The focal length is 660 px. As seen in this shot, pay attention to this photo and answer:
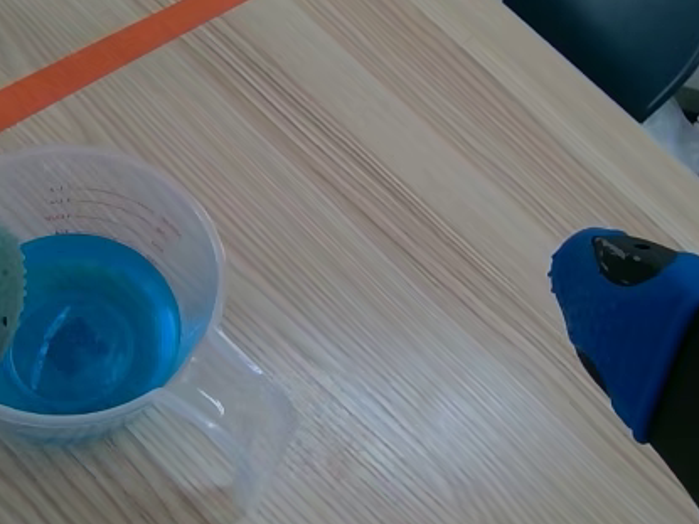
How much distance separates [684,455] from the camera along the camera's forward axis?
9.2 centimetres

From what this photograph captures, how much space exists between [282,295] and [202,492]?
95 mm

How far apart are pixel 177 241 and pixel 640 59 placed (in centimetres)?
40.5

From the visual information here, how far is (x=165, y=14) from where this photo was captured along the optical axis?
36.1 centimetres

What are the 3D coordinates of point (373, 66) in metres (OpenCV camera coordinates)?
(0.014, -0.121, 0.402)

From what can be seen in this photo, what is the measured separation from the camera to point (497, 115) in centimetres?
42.2

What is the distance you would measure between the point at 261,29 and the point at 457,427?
0.812 ft

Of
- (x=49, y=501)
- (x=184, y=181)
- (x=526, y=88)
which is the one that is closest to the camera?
(x=49, y=501)

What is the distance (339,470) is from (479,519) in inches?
2.76

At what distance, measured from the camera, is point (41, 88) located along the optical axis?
0.315 m

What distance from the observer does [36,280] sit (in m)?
0.257

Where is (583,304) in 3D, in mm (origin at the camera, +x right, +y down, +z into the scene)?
(38, 7, 108)

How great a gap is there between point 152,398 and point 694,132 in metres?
1.615

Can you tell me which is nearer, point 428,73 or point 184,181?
point 184,181

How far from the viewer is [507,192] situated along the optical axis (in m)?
0.396

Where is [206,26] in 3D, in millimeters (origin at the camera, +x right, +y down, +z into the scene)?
(-81, -134, 368)

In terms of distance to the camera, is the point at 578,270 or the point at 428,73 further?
the point at 428,73

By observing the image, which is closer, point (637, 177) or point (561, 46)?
point (637, 177)

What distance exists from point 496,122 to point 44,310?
28.8cm

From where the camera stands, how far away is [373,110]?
0.387m

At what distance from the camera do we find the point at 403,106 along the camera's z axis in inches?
15.58

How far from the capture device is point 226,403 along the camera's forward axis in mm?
204

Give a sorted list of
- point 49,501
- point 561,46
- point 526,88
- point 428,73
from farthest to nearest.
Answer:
point 561,46, point 526,88, point 428,73, point 49,501
